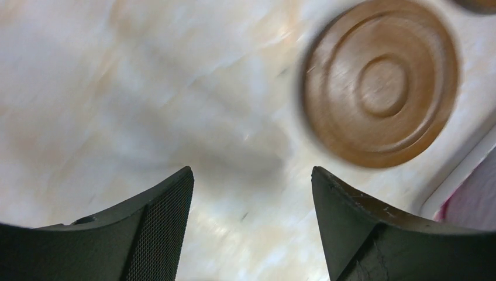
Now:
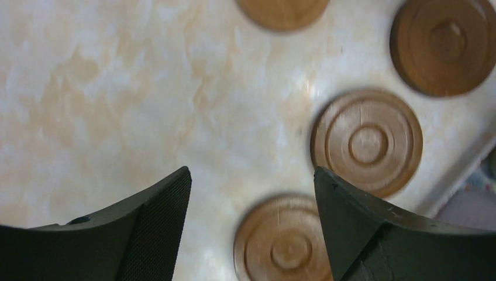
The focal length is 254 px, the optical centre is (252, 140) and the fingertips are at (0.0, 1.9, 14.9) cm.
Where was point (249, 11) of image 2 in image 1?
out of view
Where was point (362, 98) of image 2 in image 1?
[374, 16]
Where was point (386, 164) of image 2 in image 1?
[409, 113]
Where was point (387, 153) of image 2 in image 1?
[410, 97]
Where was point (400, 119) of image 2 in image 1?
[432, 44]
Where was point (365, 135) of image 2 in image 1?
[379, 73]
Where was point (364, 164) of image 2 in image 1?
[379, 116]
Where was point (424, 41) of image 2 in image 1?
out of view
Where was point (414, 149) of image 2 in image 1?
[445, 91]
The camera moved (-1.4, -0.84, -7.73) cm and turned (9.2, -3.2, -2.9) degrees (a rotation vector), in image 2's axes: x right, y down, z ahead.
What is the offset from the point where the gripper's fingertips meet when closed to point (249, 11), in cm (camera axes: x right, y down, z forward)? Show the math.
Same point in image 1: out of view, so can't triangulate
Depth by eye: about 22.4 cm
Right of the camera = (x - centre x) * depth / focal length = (249 - 252) * 22.4 / 254 = -0.3 cm
Down from the camera = (y - centre y) * depth / focal length = (11 - 140) * 22.4 / 254 = -11.4 cm
From the fingertips = (right, down, depth) - fingertips = (-0.3, -11.4, 22.4) - (0.0, 1.9, 14.9) = (-0.3, -13.3, 7.5) cm
Would closing now pinch that exact spot? no
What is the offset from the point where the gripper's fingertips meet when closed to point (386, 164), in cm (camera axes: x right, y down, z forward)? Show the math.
Same point in image 1: (409, 113)
Lens distortion: small
Corrected for the turn = (409, 113) rotated by (-9.2, 3.2, 2.9) degrees = (429, 162)
Shift in x = 429 - 386 = 43 px
Pixels from centre = 429 - 252 = 177 px
Depth = (focal length * move right - pixels from centre * move ahead) / shift = (254 * (-1.4) - 177 * (-7.73)) / 43 = (-355.6 - (-1368.21)) / 43 = 1012.61 / 43 = 23.5 cm
Right of the camera: about 12.6 cm
Down from the camera: about 2.3 cm
From the fingertips = (right, down, depth) - fingertips = (12.6, 2.3, 23.5) - (0.0, 1.9, 14.9) = (12.6, 0.4, 8.6) cm
Would closing now pinch that exact spot? no
